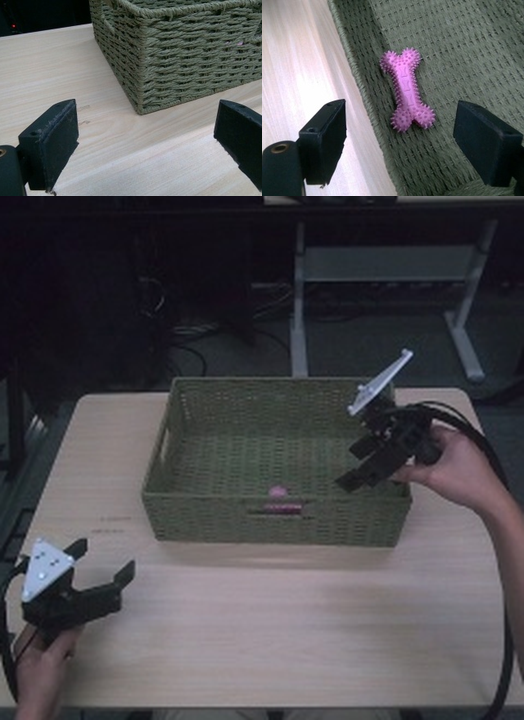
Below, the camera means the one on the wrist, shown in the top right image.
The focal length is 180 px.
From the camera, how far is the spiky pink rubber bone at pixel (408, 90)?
23.9 cm
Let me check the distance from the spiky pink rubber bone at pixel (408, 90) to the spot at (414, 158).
9.3 cm
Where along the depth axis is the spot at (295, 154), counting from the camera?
6.1 cm
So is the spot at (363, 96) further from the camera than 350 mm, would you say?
no
